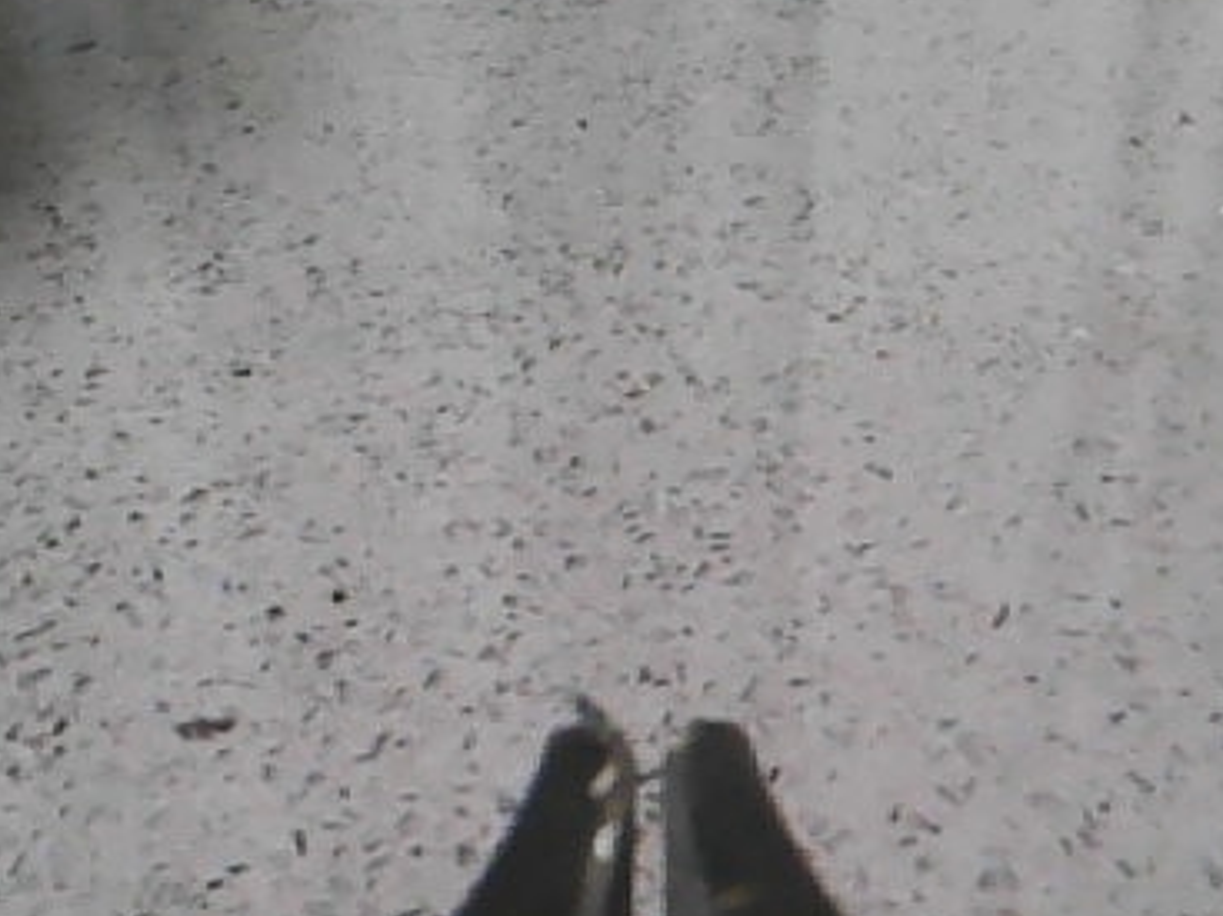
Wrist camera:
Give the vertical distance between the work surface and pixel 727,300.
Pixel 727,300 is 0.0 centimeters above the work surface.
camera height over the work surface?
The lens's height over the work surface is 13.1 centimeters.
